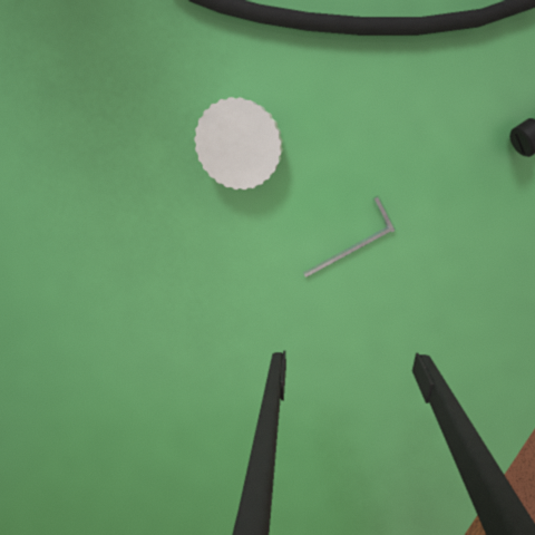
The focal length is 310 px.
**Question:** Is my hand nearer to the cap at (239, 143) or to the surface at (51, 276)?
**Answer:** the cap at (239, 143)

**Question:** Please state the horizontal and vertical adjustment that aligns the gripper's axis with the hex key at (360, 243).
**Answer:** right: 13 mm, up: 22 mm

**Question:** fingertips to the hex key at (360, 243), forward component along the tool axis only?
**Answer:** 66 mm

